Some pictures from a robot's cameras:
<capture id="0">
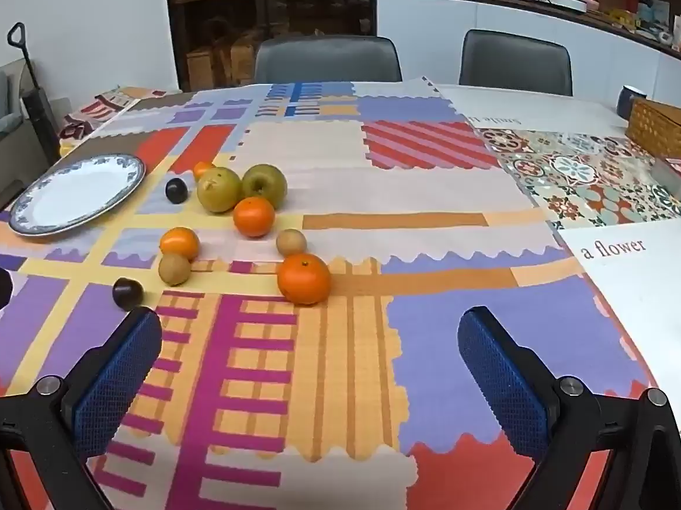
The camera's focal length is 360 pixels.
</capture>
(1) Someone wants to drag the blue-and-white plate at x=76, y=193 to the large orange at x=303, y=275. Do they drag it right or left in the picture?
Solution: right
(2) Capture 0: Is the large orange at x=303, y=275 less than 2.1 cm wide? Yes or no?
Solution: no
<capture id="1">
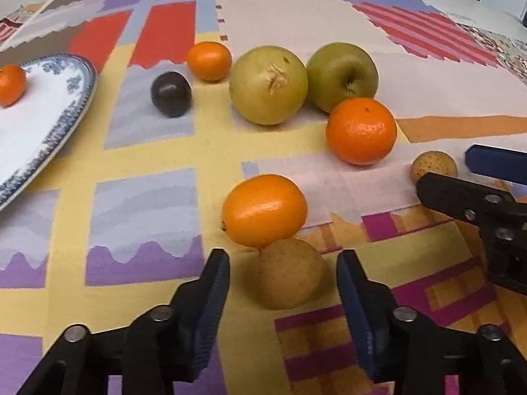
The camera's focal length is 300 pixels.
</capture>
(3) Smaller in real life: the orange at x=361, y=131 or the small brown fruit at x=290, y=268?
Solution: the small brown fruit
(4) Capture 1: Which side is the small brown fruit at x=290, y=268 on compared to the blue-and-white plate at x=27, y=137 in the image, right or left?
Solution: right
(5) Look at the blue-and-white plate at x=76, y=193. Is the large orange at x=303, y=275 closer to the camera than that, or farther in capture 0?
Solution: closer
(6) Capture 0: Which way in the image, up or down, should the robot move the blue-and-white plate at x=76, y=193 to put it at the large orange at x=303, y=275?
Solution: down
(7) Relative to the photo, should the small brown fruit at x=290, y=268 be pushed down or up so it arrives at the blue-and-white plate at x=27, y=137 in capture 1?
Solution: up
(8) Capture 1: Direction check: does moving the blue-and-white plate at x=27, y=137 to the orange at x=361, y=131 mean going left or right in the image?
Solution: right
